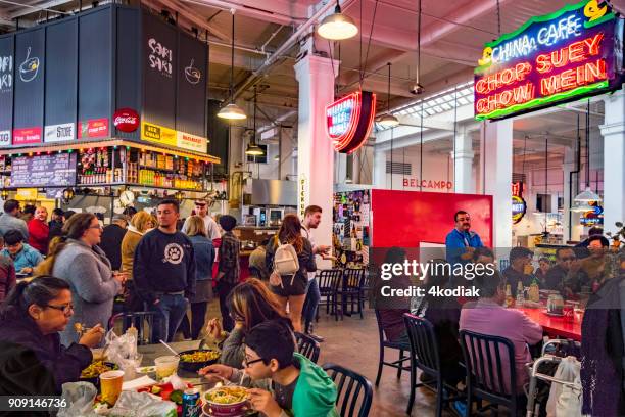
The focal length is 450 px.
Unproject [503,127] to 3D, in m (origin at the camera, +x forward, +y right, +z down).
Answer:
(10.75, 4.57, -1.94)

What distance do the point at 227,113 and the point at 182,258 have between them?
4558 mm

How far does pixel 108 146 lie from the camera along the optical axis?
766 cm

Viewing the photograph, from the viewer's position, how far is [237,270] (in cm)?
592

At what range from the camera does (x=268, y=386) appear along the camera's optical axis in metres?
2.01

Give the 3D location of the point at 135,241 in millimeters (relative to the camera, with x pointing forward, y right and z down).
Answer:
(4977, -1957, 367)

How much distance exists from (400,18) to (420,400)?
20.8 ft

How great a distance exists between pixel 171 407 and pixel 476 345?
7.34ft

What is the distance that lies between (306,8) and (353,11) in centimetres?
91

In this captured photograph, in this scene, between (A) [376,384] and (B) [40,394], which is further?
(A) [376,384]

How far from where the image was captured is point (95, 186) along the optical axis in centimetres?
782

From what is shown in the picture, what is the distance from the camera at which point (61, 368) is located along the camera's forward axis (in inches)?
71.2

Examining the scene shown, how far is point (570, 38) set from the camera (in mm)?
4555

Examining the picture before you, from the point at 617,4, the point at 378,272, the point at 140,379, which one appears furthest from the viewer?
the point at 617,4

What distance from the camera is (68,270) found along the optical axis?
10.2 ft

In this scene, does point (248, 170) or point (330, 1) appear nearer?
point (330, 1)

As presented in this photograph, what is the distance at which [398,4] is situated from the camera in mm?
7273

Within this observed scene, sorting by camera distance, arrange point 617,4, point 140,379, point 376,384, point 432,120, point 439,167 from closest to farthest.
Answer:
point 140,379, point 376,384, point 617,4, point 432,120, point 439,167

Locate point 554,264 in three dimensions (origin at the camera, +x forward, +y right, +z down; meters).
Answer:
(6.64, 3.56, 0.82)

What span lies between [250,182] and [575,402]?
1249cm

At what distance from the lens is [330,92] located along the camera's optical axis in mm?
8344

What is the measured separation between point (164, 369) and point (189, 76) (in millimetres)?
7692

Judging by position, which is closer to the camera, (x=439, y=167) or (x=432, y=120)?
(x=432, y=120)
